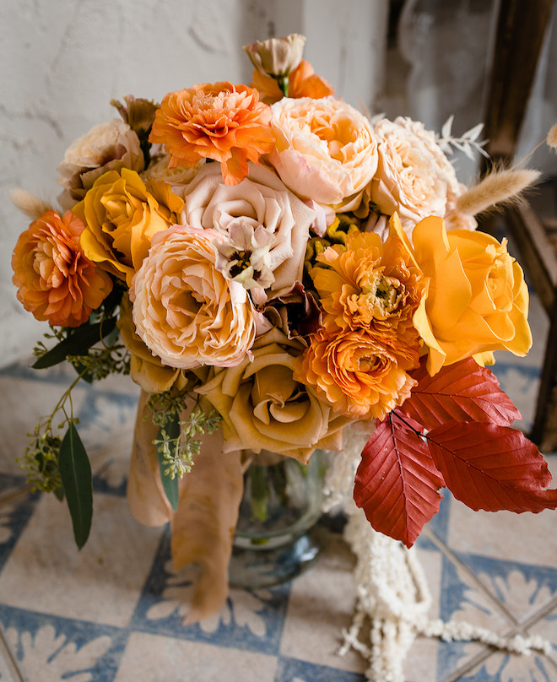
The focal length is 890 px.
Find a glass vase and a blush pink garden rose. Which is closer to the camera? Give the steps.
Glass vase: at (278, 520), depth ≈ 69.2 cm
Blush pink garden rose: at (191, 303), depth ≈ 48.3 cm
Compare the depths: 48.3 < 69.2
Closer: blush pink garden rose
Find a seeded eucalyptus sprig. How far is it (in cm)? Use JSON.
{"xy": [47, 436], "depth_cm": 60.6}
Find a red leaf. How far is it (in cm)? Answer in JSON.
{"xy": [397, 479], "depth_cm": 49.4}
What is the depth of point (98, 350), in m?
0.573
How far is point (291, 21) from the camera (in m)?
0.860
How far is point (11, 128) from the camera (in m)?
0.746
